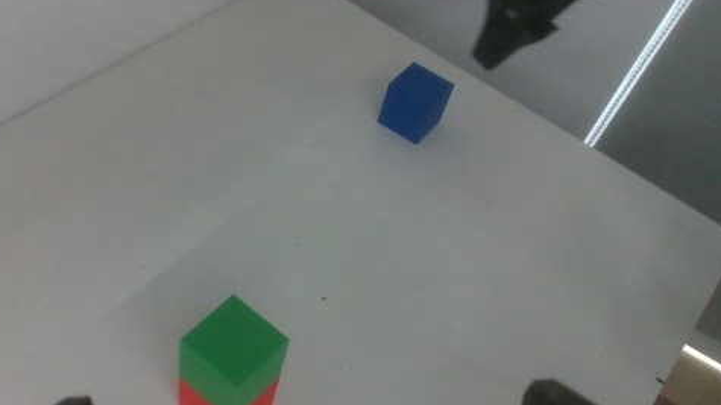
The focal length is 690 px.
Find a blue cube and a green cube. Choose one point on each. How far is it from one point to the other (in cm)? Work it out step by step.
Blue cube: at (418, 93), depth: about 71.4 cm
Green cube: at (236, 348), depth: about 41.9 cm
Difference in the image plane: about 28.3 cm
Depth difference = 71.4 - 41.9 = 29.5 cm
Distance = sqrt(difference in the image plane^2 + depth difference^2) = sqrt(28.3^2 + 29.5^2) = 40.9 cm
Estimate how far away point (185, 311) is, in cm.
59.3
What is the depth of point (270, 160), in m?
0.728
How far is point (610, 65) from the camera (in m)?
0.795
